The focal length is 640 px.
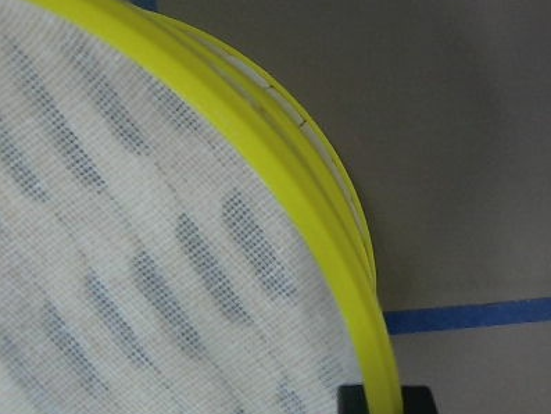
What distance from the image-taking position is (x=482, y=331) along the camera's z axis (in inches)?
10.14

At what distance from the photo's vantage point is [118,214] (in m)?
0.185

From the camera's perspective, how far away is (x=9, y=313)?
198 mm

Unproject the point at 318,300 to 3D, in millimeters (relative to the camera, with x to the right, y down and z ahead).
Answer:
(12, 25, 172)

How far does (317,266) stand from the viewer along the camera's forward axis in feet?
0.555

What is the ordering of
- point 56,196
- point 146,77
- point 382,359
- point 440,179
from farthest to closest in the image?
point 440,179 > point 56,196 > point 146,77 > point 382,359

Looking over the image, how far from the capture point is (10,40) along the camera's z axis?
0.544ft

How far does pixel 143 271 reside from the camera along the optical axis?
18.8cm

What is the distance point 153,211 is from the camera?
183 millimetres

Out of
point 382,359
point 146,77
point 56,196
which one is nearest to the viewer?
point 382,359

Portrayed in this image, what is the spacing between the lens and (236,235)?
0.178m

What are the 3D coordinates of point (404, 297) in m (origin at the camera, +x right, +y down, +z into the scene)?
(0.052, 0.037, 0.258)

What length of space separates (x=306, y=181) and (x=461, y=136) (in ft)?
0.444

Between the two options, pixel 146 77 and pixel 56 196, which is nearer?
pixel 146 77

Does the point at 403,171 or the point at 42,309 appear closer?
the point at 42,309

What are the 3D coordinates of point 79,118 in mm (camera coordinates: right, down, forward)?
(-52, -24, 177)

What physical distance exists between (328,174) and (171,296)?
2.69 inches

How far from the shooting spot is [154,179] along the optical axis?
0.180m

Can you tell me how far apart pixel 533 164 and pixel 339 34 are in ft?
0.299

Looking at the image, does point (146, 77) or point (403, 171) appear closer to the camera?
point (146, 77)

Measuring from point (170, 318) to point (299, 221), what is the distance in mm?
75

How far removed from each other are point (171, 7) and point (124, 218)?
3.89 inches

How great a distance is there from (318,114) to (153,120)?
3.57 inches
